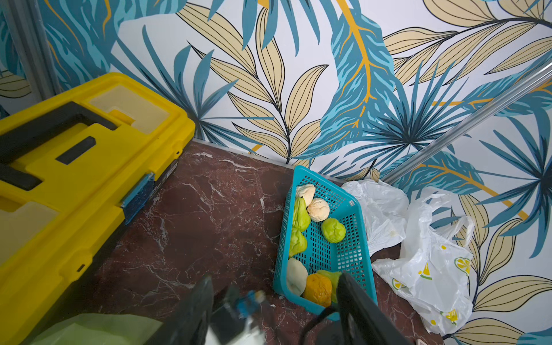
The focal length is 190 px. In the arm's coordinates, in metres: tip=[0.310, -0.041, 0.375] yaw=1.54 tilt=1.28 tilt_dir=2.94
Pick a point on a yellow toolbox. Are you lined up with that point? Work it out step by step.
Yellow toolbox: at (89, 147)
Going straight down, the gripper lands at: (163, 343)
Error right in the image ≈ -0.182 m
Error up in the image ≈ 0.170 m
Image right, in the arm's axes = (cos(yaw), sin(yaw)) = (cos(1.54), sin(1.54)) = (0.031, 1.000)
Image up, in the arm's axes = (-sin(yaw), cos(yaw)) = (-1.000, 0.031)
Move = error right * image right + error up * image up = -0.182 * (0.031, 1.000) + 0.170 * (-1.000, 0.031) = (-0.176, -0.177) m
Goal = tip + move = (0.310, -0.041) + (-0.176, -0.177) = (0.134, -0.218) m
Distance to move = sqrt((-0.176)^2 + (-0.177)^2) = 0.250 m
Lined up (within 0.02 m)? 0.250 >= 0.02, so no
